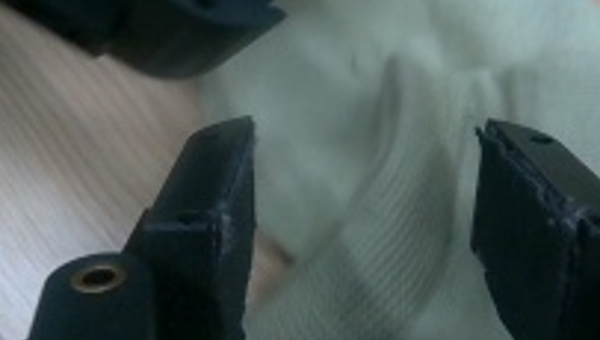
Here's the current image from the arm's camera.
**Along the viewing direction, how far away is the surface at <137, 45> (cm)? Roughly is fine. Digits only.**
10

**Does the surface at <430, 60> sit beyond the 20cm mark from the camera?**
no

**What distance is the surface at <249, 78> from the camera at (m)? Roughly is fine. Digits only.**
0.11

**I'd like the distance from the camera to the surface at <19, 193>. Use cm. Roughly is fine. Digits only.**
13

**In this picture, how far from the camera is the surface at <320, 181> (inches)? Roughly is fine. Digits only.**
4

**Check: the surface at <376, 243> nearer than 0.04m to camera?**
no

